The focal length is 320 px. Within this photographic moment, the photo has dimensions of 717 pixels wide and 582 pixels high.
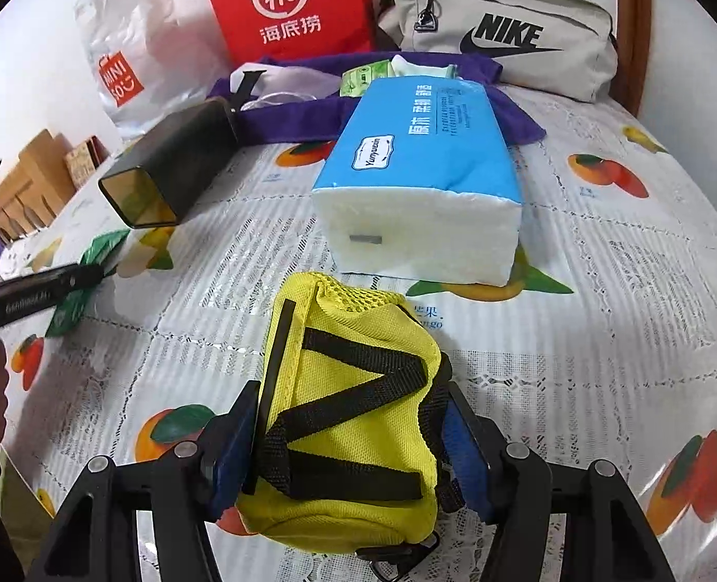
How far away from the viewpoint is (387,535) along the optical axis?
0.073 metres

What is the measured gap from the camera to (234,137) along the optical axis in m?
0.269

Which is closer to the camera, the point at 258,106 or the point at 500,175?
the point at 500,175

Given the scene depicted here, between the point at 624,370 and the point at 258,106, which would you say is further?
the point at 258,106

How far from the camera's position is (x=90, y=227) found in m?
0.272

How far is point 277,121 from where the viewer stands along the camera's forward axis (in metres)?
0.260

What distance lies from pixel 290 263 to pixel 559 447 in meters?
0.163

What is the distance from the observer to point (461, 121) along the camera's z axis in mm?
140

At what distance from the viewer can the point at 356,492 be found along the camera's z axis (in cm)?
7.8

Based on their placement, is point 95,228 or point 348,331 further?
point 95,228

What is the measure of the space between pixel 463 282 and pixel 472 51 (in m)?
0.367

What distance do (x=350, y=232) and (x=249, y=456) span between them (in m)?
0.100

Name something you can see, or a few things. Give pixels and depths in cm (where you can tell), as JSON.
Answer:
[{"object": "blue tissue pack", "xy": [424, 180], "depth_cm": 11.7}, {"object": "yellow mesh pouch", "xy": [350, 419]}, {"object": "green packet", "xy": [106, 248], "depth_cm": 22.3}, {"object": "Nike pouch", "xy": [501, 36]}]

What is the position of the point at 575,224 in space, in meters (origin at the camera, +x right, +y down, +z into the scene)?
(0.140, -0.044, 0.168)

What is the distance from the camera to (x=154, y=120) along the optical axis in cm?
41.1

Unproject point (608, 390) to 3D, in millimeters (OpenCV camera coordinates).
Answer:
(114, 43, 106)

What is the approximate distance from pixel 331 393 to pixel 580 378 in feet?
0.358

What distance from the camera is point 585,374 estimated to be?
0.374ft
